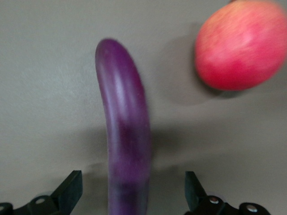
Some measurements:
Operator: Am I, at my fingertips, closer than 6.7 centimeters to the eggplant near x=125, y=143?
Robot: yes
